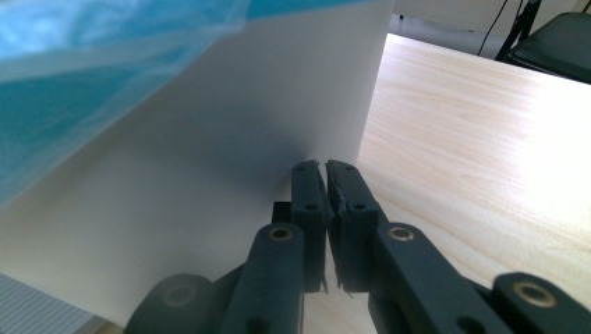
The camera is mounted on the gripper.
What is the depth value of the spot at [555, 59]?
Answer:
Around 0.764 metres.
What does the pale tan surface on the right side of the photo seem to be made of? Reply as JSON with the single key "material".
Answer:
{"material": "wood or wood-look laminate"}
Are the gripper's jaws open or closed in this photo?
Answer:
The gripper's jaws are closed, or very nearly so.
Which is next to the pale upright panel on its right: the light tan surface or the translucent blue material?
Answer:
The light tan surface
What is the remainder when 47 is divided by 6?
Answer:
Five
